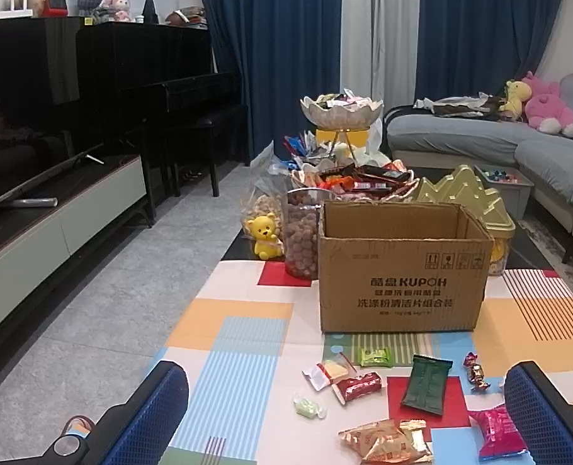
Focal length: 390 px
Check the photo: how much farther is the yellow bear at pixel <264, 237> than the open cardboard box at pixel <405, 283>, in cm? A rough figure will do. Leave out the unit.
26

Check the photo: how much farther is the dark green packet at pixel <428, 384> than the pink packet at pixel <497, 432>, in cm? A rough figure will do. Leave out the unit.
10

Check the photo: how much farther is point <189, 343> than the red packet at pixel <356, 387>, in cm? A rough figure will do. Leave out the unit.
12

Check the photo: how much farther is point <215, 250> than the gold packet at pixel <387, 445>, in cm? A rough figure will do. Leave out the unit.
141

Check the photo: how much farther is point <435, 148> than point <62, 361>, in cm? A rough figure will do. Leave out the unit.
96

